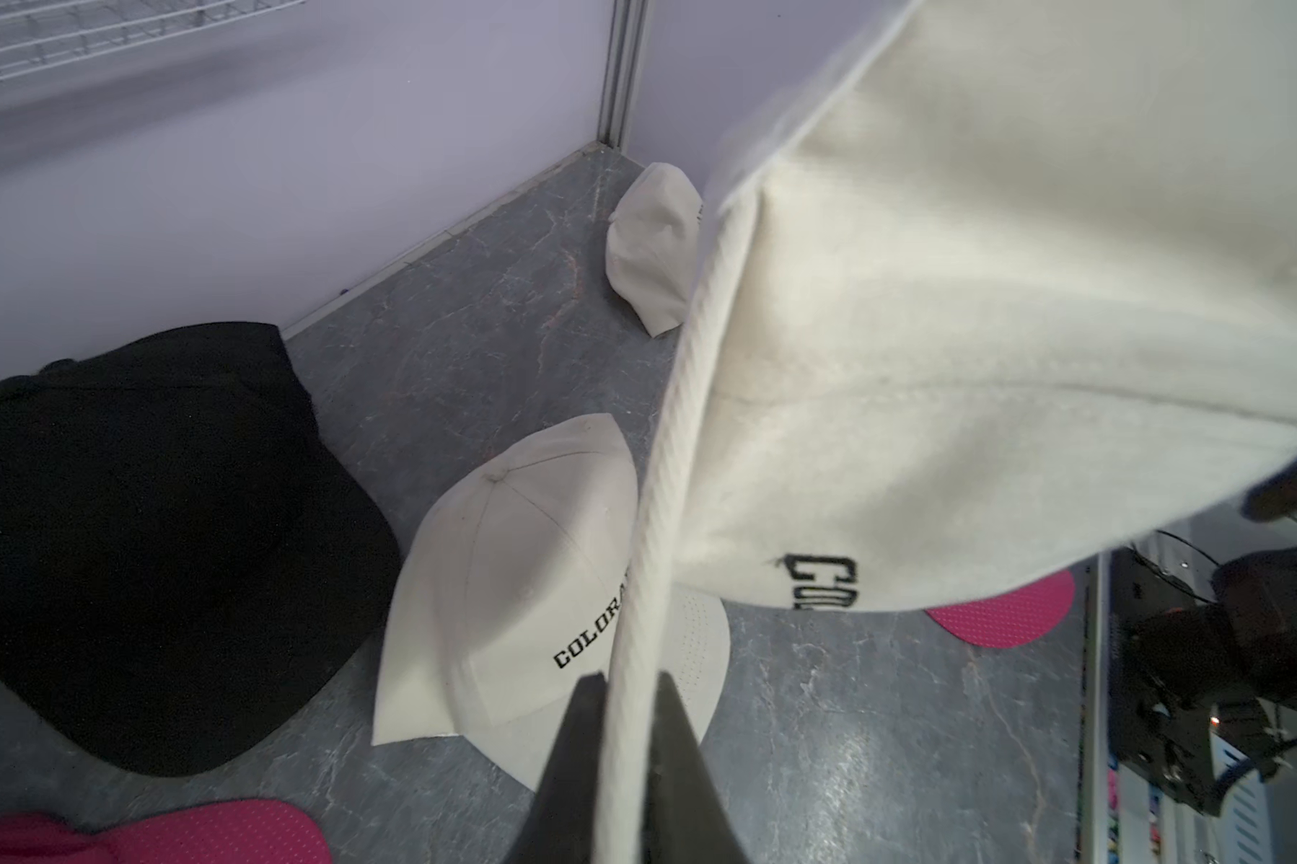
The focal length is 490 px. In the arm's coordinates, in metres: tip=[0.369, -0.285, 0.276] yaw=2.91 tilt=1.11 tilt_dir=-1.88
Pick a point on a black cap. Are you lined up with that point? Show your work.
Black cap: pixel (154, 554)
Where the gripper would land, going straight down: (610, 701)
Offset right in the picture ≈ -0.215 m
Offset up in the picture ≈ 0.085 m
Picture right, in the arm's axes = (cos(yaw), sin(yaw)) = (cos(2.91), sin(2.91)) = (-0.973, 0.230)
Picture up, in the arm's axes = (-sin(yaw), cos(yaw)) = (-0.230, -0.973)
Move = offset right × picture right + offset up × picture up = -0.215 × (-0.973, 0.230) + 0.085 × (-0.230, -0.973) = (0.190, -0.132) m
New position = tip + move = (0.369, -0.285) + (0.190, -0.132) = (0.559, -0.417) m
Length of the move = √(0.190² + (-0.132)²) = 0.231 m
Lined up (within 0.02 m)? 0.231 ≥ 0.02, so no
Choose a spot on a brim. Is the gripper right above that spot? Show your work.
Brim: pixel (169, 698)
Where the gripper would land, going straight down: (610, 701)
Offset right in the picture ≈ -0.213 m
Offset up in the picture ≈ 0.031 m
Picture right, in the arm's axes = (cos(yaw), sin(yaw)) = (cos(2.91), sin(2.91)) = (-0.973, 0.230)
Picture up, in the arm's axes = (-sin(yaw), cos(yaw)) = (-0.230, -0.973)
Move = offset right × picture right + offset up × picture up = -0.213 × (-0.973, 0.230) + 0.031 × (-0.230, -0.973) = (0.200, -0.079) m
New position = tip + move = (0.369, -0.285) + (0.200, -0.079) = (0.569, -0.364) m
Length of the move = √(0.200² + (-0.079)²) = 0.215 m
Lined up (within 0.02 m)? 0.215 ≥ 0.02, so no
